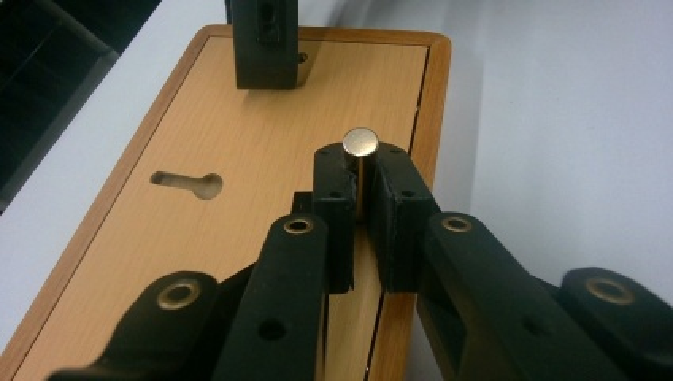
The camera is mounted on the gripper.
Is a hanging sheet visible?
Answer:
no
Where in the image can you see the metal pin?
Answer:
(361, 159)
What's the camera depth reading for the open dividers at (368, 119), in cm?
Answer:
not found
